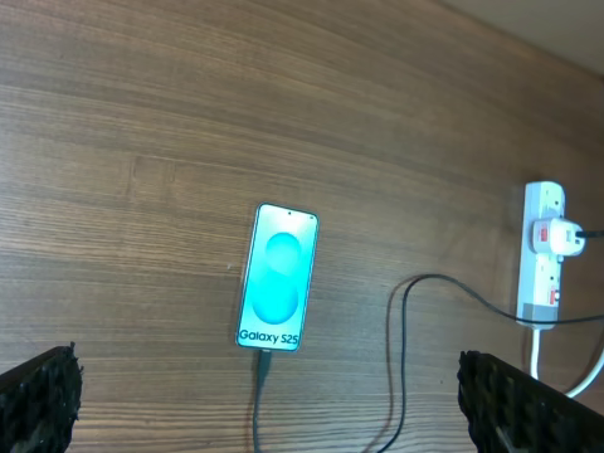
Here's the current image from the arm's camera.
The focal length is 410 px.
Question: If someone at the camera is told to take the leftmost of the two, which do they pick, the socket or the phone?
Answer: the phone

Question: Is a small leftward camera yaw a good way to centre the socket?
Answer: no

